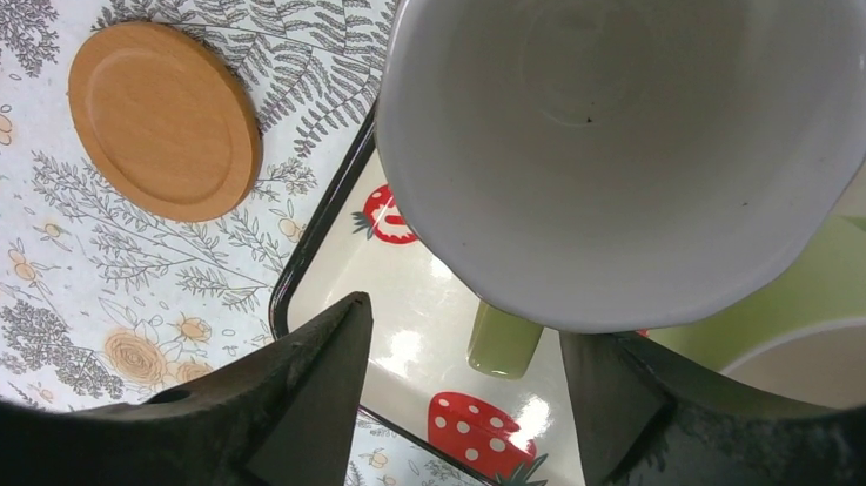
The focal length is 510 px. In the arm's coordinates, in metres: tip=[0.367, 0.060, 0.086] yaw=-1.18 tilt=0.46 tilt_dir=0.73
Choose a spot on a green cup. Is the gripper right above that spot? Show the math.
Green cup: pixel (851, 285)
Going straight down, the gripper lands at: (495, 202)
Gap right in the image ≈ 0.095 m
Gap up in the image ≈ 0.019 m, after correcting for the viewing angle (in raw pixels, the point is below the landing spot)
Image right, in the arm's axes = (cos(yaw), sin(yaw)) = (cos(-1.18), sin(-1.18)) = (0.381, -0.925)
Image up, in the arm's axes = (-sin(yaw), cos(yaw)) = (0.925, 0.381)
Move = gap right × image right + gap up × image up = 0.095 × (0.381, -0.925) + 0.019 × (0.925, 0.381) = (0.054, -0.081) m
New position = tip + move = (0.367, 0.060) + (0.054, -0.081) = (0.421, -0.021) m
Distance to move = √(0.054² + (-0.081)²) = 0.097 m
Lined up (within 0.02 m)? 0.097 ≥ 0.02, so no
